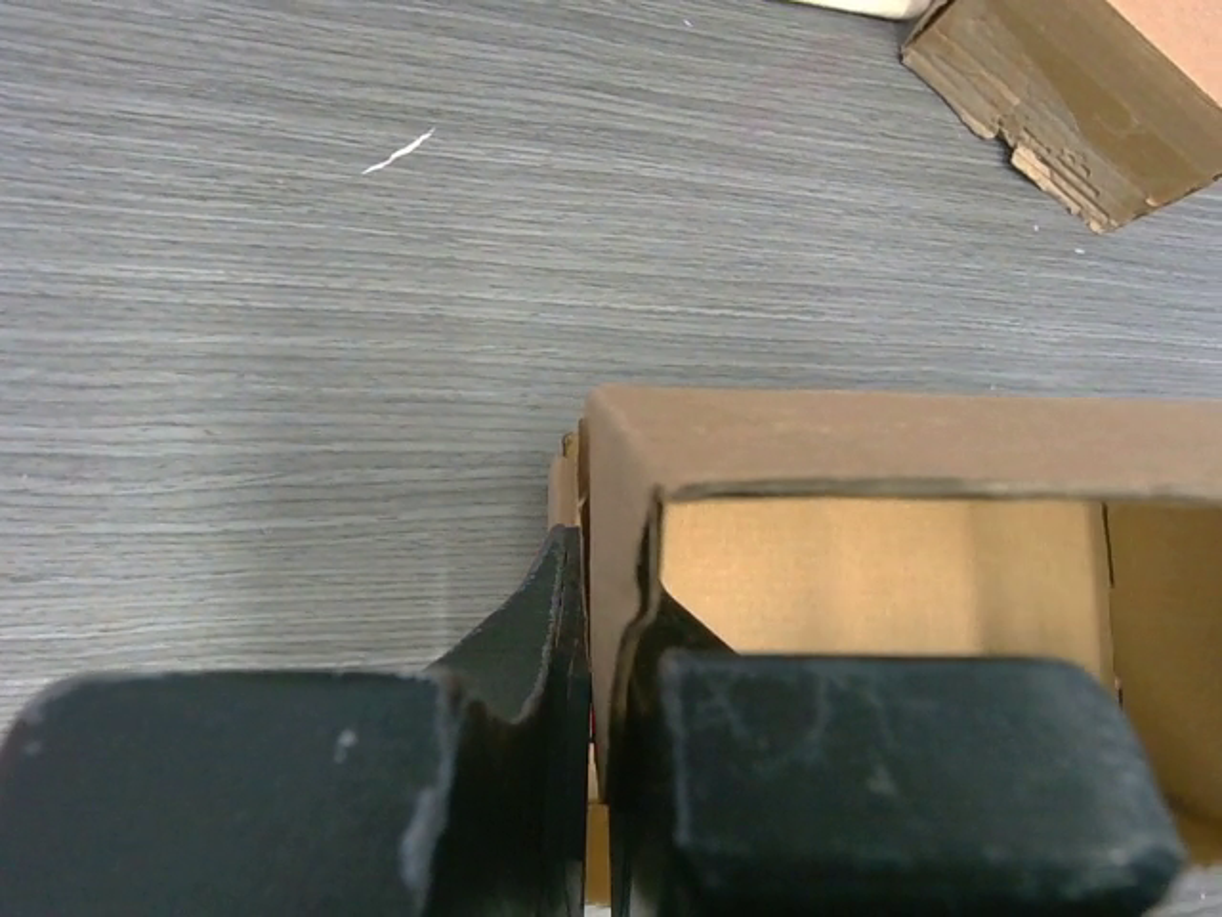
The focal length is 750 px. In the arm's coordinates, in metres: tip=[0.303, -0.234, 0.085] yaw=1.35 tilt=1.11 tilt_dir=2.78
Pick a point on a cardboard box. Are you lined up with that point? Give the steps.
Cardboard box: pixel (1100, 90)
Where the gripper would land, going straight down: (530, 574)
Offset right in the image ≈ 0.181 m
Offset up in the image ≈ 0.161 m
Image right, in the arm's axes = (cos(yaw), sin(yaw)) = (cos(1.35), sin(1.35)) = (0.219, 0.976)
Image up, in the arm's axes = (-sin(yaw), cos(yaw)) = (-0.976, 0.219)
Move = offset right × image right + offset up × image up = 0.181 × (0.219, 0.976) + 0.161 × (-0.976, 0.219) = (-0.117, 0.212) m
New position = tip + move = (0.303, -0.234) + (-0.117, 0.212) = (0.186, -0.022) m
Length of the move = √((-0.117)² + 0.212²) = 0.242 m
Lined up (within 0.02 m)? 0.242 ≥ 0.02, so no
